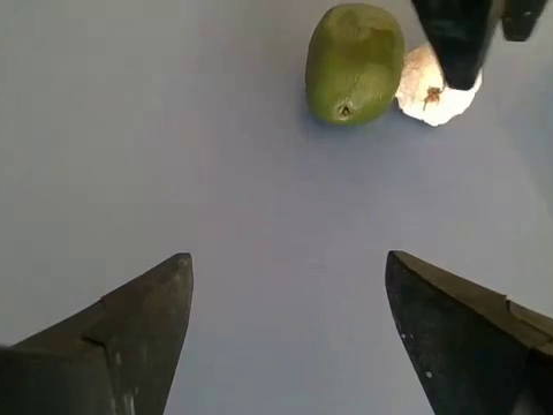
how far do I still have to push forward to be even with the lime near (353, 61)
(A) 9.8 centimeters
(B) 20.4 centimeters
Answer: (A) 9.8 centimeters
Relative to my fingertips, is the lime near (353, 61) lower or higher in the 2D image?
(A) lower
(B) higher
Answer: (B) higher
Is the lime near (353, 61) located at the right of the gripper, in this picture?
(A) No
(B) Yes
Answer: (B) Yes
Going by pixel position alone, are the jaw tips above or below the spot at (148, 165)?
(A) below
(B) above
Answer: (A) below
